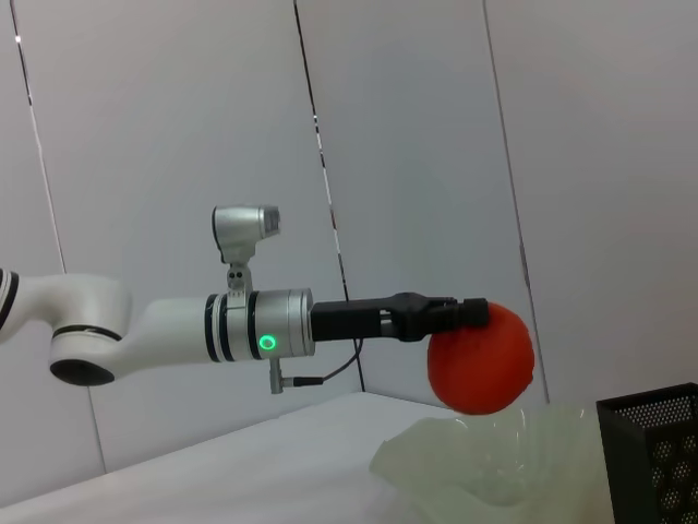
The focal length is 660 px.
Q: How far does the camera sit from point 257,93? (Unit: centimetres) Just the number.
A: 100.7
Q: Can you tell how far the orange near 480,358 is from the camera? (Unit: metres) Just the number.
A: 0.531
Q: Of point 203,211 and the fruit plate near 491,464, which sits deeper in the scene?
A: point 203,211
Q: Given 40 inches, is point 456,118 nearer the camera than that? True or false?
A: true
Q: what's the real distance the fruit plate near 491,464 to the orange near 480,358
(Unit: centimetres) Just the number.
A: 15.0
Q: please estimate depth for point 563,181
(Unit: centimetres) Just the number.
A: 66.1
